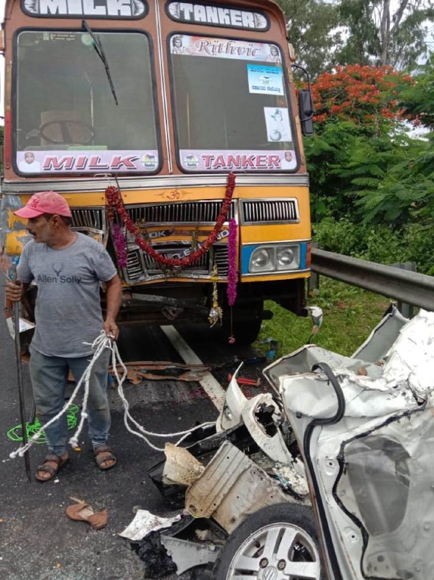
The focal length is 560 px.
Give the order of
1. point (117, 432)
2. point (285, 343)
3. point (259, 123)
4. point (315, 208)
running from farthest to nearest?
point (315, 208) > point (285, 343) > point (259, 123) > point (117, 432)

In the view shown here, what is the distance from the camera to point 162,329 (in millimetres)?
7028

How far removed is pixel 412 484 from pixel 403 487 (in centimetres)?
3

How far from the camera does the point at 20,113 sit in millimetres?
4542

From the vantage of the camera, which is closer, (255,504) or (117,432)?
(255,504)

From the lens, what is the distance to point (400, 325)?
2853mm

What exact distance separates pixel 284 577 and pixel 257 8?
4.68m

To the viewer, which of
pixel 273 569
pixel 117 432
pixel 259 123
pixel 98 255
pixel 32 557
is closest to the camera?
pixel 273 569

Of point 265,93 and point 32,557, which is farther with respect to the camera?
point 265,93

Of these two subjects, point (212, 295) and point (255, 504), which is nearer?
point (255, 504)

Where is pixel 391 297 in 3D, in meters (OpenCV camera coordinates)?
(1.61, 0.07, 5.17)

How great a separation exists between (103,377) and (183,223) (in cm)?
148

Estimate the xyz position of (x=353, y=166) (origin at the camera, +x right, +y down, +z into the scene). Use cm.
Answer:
(217, -196, 881)

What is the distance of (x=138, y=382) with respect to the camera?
521 cm

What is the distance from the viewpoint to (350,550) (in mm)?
1885

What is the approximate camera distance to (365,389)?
6.50ft

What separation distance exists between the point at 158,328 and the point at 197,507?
14.4 ft

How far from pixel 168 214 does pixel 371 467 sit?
3.04 meters

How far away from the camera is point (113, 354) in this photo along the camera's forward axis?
3.73 metres

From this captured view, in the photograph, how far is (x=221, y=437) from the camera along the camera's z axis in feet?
10.4

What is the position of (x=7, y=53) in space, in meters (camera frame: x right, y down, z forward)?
(-1.73, -1.95, 4.56)

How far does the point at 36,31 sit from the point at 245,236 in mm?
2436

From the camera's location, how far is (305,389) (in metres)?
1.97
